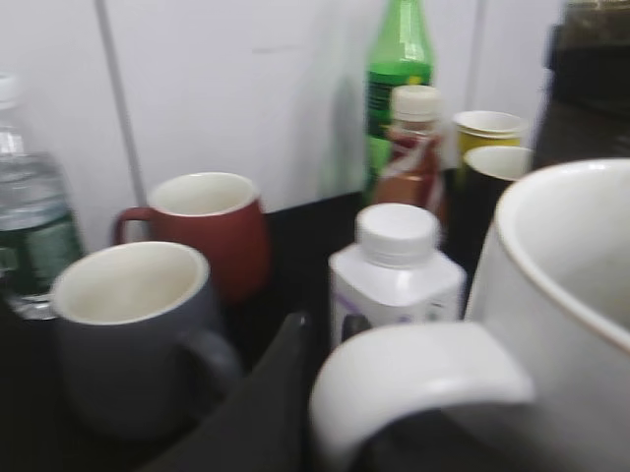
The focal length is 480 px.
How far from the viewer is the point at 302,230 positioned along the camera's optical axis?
467 millimetres

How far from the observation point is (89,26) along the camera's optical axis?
370 millimetres

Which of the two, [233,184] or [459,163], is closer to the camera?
[233,184]

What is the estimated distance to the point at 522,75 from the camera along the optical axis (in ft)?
2.01

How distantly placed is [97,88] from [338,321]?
27.3cm

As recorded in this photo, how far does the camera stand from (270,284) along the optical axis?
38.8cm

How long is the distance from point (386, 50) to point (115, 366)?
12.79 inches

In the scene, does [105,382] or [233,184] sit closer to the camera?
[105,382]

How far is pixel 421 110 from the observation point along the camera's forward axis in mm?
318

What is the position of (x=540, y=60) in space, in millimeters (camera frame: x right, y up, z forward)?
(285, 201, 616)

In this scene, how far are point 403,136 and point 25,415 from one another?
0.28m

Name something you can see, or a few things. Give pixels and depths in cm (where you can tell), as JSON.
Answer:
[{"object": "grey mug", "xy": [128, 334], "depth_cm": 23.2}, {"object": "yellow paper cup", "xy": [487, 128], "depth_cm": 54.7}, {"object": "handle", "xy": [414, 380]}, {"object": "green bottle", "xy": [400, 69], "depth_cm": 41.7}, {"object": "black mug", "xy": [492, 177], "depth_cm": 38.4}]

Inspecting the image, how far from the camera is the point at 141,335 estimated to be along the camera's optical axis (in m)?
0.23

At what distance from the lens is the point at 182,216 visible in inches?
12.94

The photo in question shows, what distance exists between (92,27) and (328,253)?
25.9 centimetres

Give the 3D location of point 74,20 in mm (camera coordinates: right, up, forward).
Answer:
(-179, 149, 364)

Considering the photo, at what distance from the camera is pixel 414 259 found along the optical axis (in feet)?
0.78

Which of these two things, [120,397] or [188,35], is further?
[188,35]
